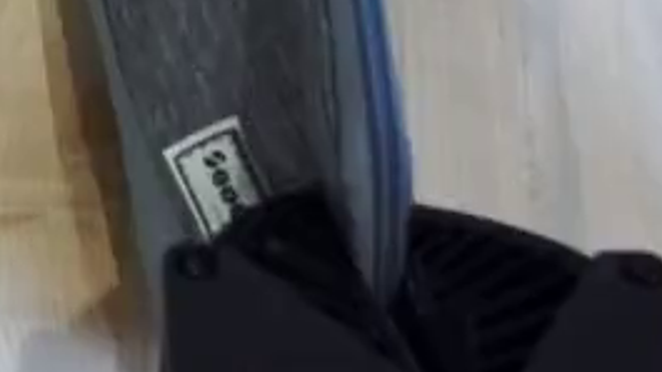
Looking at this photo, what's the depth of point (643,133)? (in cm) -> 36.0 cm
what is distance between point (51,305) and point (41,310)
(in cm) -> 0.3 cm
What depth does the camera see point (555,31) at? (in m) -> 0.358 m
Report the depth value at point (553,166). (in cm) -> 33.5 cm
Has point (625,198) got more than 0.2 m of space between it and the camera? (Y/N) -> Y
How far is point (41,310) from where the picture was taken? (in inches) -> 9.3 in
